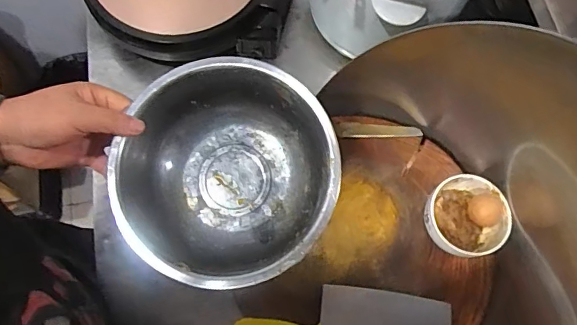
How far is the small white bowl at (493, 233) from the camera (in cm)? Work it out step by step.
Edges: (423, 215), (512, 215)
True size ≈ 11.9 cm
Size in pixels = 512 − 423 = 89 px
Focal length ≈ 460 px
Distance = focal length × true size / size in pixels = 460 × 11.9 / 89 = 61.5 cm
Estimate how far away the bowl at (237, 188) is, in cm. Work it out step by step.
Edges: (106, 173), (341, 173)
True size ≈ 23.6 cm
Size in pixels = 341 − 106 = 235 px
Distance = focal length × true size / size in pixels = 460 × 23.6 / 235 = 46.2 cm
